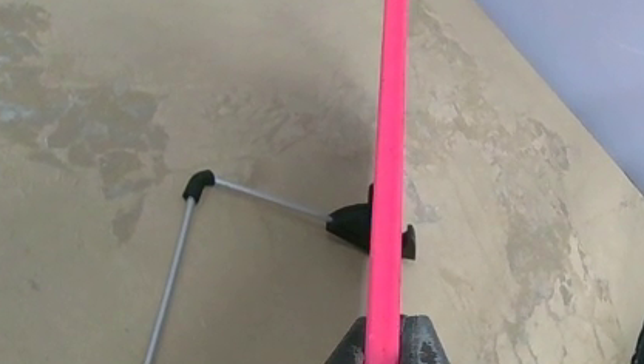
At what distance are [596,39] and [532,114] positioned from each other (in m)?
0.150

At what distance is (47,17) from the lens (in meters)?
0.463

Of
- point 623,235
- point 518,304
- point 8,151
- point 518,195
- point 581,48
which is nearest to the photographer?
point 8,151

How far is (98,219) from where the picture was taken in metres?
0.403

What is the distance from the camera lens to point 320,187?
507 millimetres

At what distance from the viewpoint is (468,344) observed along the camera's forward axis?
0.499m

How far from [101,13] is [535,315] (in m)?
0.413

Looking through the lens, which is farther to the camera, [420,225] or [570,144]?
[570,144]

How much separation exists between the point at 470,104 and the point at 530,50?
0.726 ft

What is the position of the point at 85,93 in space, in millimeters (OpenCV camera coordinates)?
(-144, -54, 446)

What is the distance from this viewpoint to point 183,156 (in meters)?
0.457

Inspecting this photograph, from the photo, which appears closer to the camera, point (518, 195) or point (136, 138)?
point (136, 138)

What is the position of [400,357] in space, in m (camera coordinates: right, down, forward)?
(0.014, 0.030, 0.113)

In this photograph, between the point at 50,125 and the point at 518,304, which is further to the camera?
the point at 518,304

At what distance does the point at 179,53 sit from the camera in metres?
0.507

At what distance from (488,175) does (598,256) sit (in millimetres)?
157

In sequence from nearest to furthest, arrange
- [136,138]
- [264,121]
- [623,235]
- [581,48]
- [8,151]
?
[8,151] < [136,138] < [264,121] < [623,235] < [581,48]

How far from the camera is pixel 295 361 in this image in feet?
1.361

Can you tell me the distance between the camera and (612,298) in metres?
0.637

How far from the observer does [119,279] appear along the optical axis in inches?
15.32

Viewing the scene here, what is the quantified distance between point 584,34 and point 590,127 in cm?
12.4

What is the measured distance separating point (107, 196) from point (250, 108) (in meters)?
0.140

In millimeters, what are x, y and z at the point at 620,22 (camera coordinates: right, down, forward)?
(362, -195, 769)
